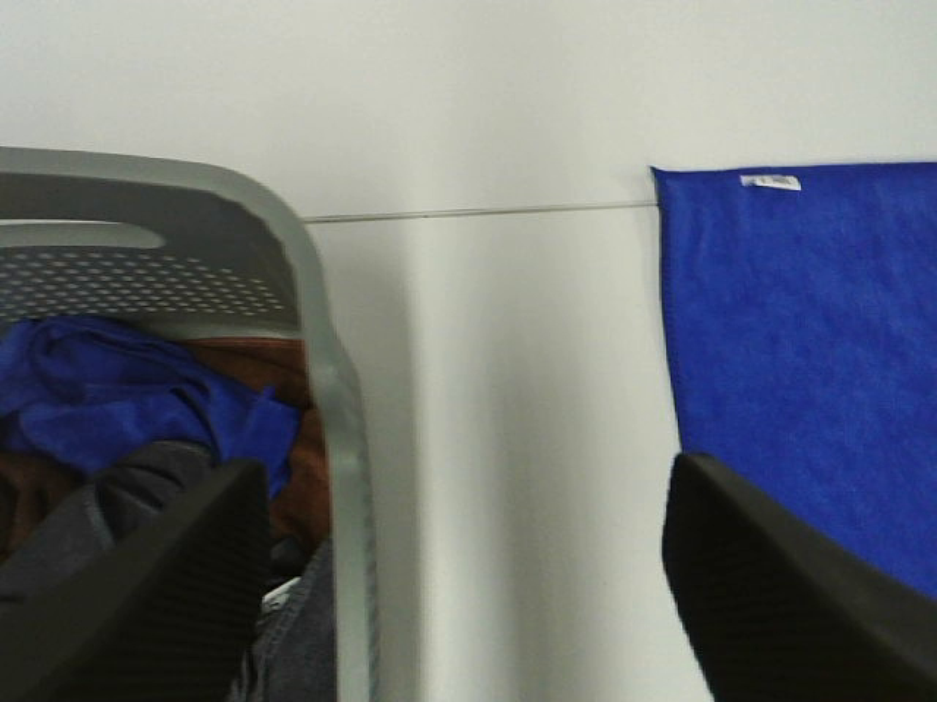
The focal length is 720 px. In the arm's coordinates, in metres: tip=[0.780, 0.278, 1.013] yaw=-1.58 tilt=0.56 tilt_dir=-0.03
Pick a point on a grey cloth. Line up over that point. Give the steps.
Grey cloth: at (287, 666)
Going straight down, the gripper lands at: (449, 477)
Offset right in the picture ≈ -0.069 m
Offset up in the picture ≈ -0.079 m
Picture right, in the arm's axes = (cos(yaw), sin(yaw)) = (cos(-1.58), sin(-1.58)) = (-0.009, -1.000)
Picture up, in the arm's axes = (-sin(yaw), cos(yaw)) = (1.000, -0.009)
Move = offset right × picture right + offset up × picture up = -0.069 × (-0.009, -1.000) + (-0.079) × (1.000, -0.009) = (-0.078, 0.070) m
New position = tip + move = (0.780, 0.278) + (-0.078, 0.070) = (0.702, 0.348) m
Distance to move = √((-0.078)² + 0.070²) = 0.105 m
Already lined up (within 0.02 m)? 0.105 ≥ 0.02, so no
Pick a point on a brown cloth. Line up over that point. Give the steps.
Brown cloth: at (261, 364)
Going straight down, the gripper lands at: (449, 477)
Offset right in the picture ≈ -0.103 m
Offset up in the picture ≈ 0.059 m
Picture right, in the arm's axes = (cos(yaw), sin(yaw)) = (cos(-1.58), sin(-1.58)) = (-0.009, -1.000)
Picture up, in the arm's axes = (-sin(yaw), cos(yaw)) = (1.000, -0.009)
Move = offset right × picture right + offset up × picture up = -0.103 × (-0.009, -1.000) + 0.059 × (1.000, -0.009) = (0.060, 0.102) m
New position = tip + move = (0.780, 0.278) + (0.060, 0.102) = (0.840, 0.380) m
Distance to move = √(0.060² + 0.102²) = 0.118 m
Already lined up (within 0.02 m)? 0.118 ≥ 0.02, so no
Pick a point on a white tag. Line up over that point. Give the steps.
White tag: at (763, 182)
Going straight down, the gripper lands at: (449, 477)
Offset right in the picture ≈ 0.190 m
Offset up in the picture ≈ 0.179 m
Picture right, in the arm's axes = (cos(yaw), sin(yaw)) = (cos(-1.58), sin(-1.58)) = (-0.009, -1.000)
Picture up, in the arm's axes = (-sin(yaw), cos(yaw)) = (1.000, -0.009)
Move = offset right × picture right + offset up × picture up = 0.190 × (-0.009, -1.000) + 0.179 × (1.000, -0.009) = (0.177, -0.192) m
New position = tip + move = (0.780, 0.278) + (0.177, -0.192) = (0.957, 0.086) m
Distance to move = √(0.177² + (-0.192)²) = 0.261 m
Already lined up (within 0.02 m)? 0.261 ≥ 0.02, so no
